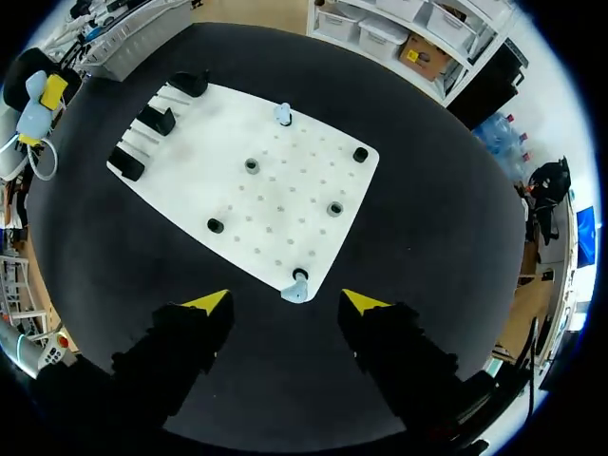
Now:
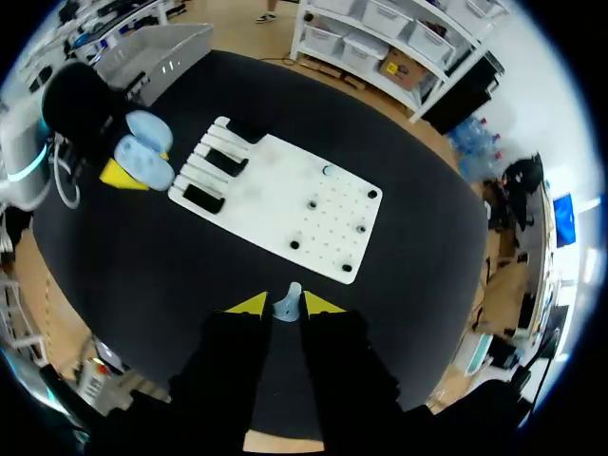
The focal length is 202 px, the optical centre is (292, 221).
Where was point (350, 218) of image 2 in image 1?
[317, 189]
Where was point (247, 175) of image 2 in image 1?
[182, 133]
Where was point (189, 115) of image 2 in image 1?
[150, 83]
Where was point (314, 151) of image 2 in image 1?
[278, 101]
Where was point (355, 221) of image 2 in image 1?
[327, 196]
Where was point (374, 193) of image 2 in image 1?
[364, 153]
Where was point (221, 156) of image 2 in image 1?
[153, 112]
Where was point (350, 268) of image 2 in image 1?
[307, 275]
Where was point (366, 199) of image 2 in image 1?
[349, 163]
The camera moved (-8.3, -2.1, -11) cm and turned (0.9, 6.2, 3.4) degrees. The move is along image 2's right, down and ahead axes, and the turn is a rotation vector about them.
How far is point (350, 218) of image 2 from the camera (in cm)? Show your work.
Match in image 1: (317, 189)
Lens distortion: small
Without the rotation = (317, 189) rotated by (-0.9, -6.2, -3.4) degrees = (293, 192)
Shift in x = 293 - 350 = -57 px
Pixels from centre = 293 - 292 = 1 px
Depth = (focal length · move right - pixels from centre · move ahead) / shift = (202 · (-8.3) - 1 · (-11)) / (-57) = (-1676.6 - (-11)) / (-57) = -1665.6 / (-57) = 29.2 cm
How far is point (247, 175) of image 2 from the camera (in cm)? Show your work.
Match in image 1: (182, 133)
Lens distortion: too large to triangulate
Depth ≈ 27.7 cm
